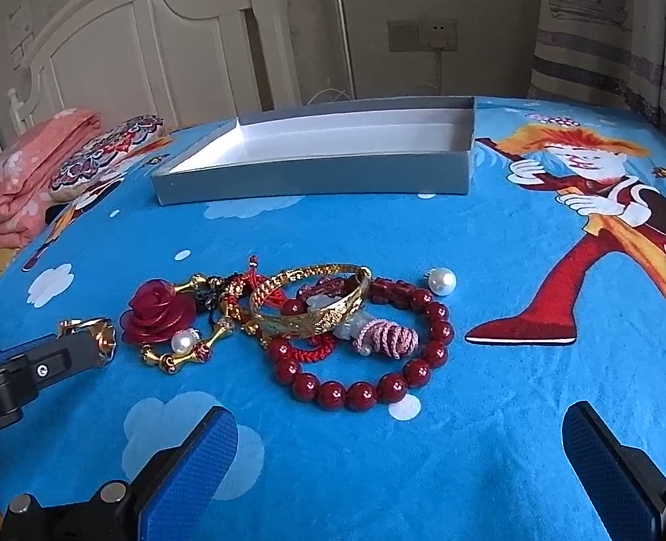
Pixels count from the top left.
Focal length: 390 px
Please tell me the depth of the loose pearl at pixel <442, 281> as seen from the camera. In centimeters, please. ~18.5 cm.
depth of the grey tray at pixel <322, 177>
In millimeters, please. ~288 mm.
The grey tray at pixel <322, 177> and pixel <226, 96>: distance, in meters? ~0.969 m.
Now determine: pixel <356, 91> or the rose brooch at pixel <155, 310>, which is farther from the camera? Pixel <356, 91>.
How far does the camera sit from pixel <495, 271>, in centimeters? ~19.6 cm.
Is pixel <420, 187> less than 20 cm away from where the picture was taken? No.
